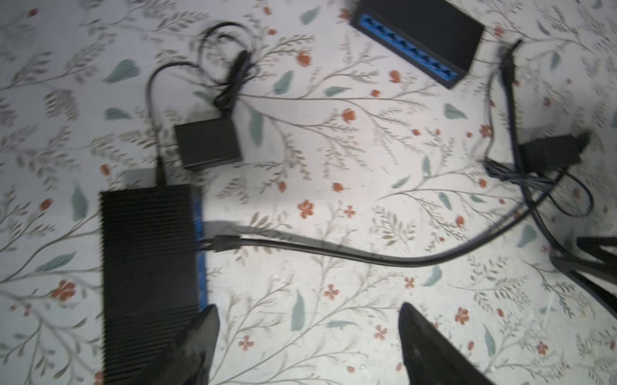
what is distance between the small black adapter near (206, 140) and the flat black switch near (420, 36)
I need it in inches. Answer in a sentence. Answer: As the crow flies, the small black adapter near (206, 140) to the flat black switch near (420, 36) is 9.4 in.
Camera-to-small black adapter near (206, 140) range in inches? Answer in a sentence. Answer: The small black adapter near (206, 140) has a depth from the camera of 7.4 in.
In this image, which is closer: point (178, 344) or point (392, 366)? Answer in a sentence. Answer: Between point (178, 344) and point (392, 366), the one closer to the camera is point (178, 344).
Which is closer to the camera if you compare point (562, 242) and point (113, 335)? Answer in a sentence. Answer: Of point (562, 242) and point (113, 335), the lower depth value goes to point (113, 335).
